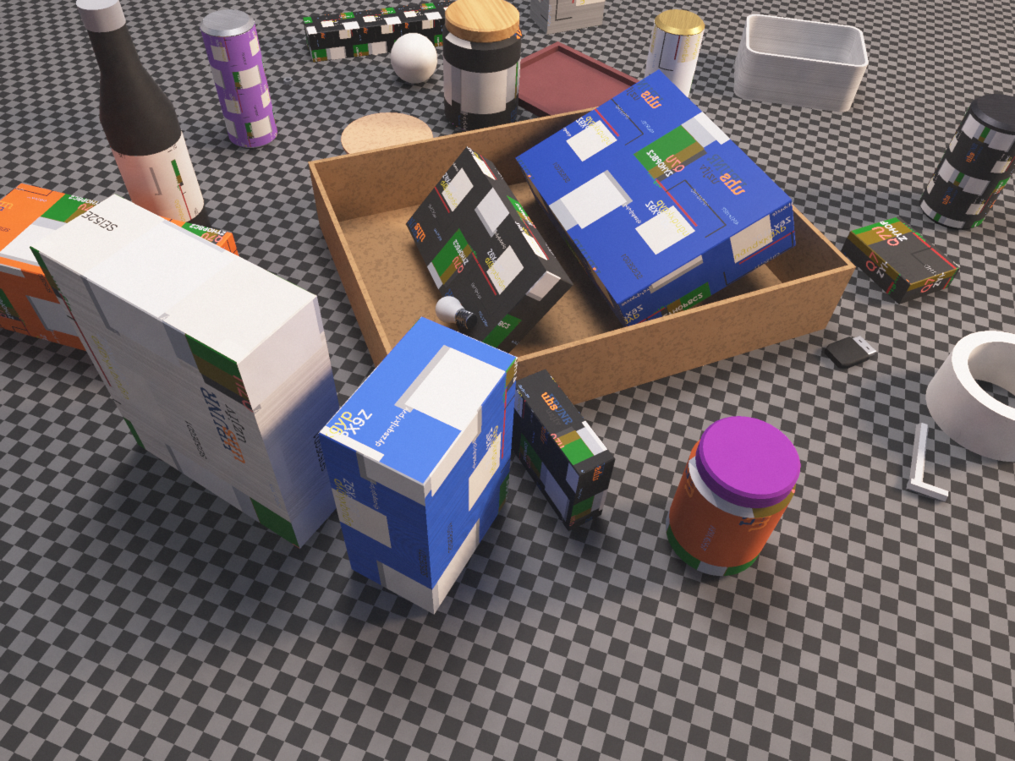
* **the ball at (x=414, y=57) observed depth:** 93 centimeters
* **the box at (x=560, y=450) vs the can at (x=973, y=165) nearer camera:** The box
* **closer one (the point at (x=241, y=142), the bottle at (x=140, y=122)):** The bottle at (x=140, y=122)
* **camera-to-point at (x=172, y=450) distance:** 57 centimeters
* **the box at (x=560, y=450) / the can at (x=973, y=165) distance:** 55 centimeters
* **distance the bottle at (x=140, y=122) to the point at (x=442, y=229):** 26 centimeters
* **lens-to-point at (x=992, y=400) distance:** 61 centimeters
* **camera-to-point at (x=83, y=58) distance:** 98 centimeters
